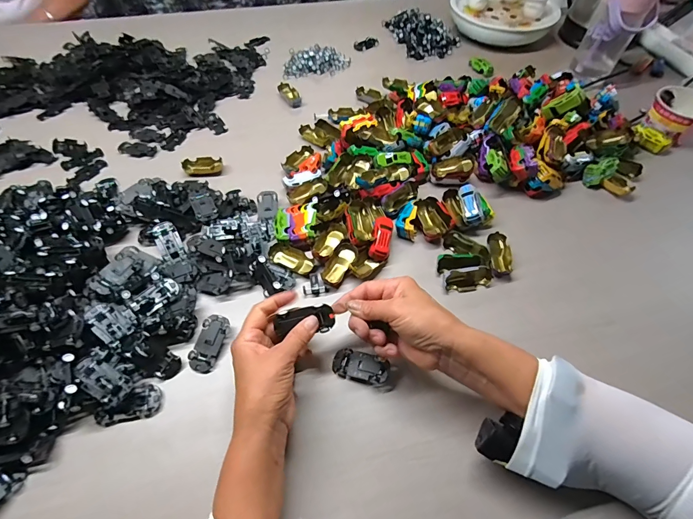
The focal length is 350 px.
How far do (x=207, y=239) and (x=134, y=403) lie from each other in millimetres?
212

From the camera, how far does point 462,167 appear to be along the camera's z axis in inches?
22.54

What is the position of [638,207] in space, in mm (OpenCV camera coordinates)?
(463, -82, 561)

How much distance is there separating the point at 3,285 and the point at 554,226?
29.58 inches

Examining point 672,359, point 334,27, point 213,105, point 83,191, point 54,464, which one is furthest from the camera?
point 334,27

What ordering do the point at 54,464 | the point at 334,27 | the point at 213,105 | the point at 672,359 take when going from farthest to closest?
the point at 334,27 → the point at 213,105 → the point at 672,359 → the point at 54,464

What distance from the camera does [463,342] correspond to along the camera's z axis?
327 mm

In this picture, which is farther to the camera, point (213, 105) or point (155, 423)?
point (213, 105)

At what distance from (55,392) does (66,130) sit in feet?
1.69

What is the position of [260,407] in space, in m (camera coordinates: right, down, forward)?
(-0.074, 0.127, 0.304)

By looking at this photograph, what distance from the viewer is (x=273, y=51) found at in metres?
0.82

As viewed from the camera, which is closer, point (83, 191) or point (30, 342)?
point (30, 342)

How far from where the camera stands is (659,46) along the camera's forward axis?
0.78 meters

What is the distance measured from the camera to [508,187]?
58.1 centimetres

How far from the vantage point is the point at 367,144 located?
23.39 inches

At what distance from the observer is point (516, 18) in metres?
0.84

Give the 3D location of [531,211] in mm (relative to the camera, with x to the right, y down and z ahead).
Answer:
(302, -79, 580)

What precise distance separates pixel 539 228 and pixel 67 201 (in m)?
0.70

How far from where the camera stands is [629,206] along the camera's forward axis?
565 mm

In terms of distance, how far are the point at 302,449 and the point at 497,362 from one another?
214 millimetres

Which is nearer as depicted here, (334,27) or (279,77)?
(279,77)

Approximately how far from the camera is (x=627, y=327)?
1.711 ft

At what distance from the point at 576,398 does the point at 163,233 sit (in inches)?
20.61
